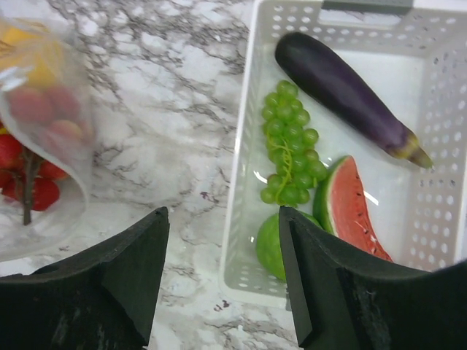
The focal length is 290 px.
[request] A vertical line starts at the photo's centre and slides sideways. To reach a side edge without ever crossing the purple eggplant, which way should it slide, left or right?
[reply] left
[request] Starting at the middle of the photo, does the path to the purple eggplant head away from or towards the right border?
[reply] towards
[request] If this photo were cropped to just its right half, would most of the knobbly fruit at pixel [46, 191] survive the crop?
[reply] no
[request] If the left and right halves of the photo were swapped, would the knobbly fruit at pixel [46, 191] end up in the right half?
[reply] yes
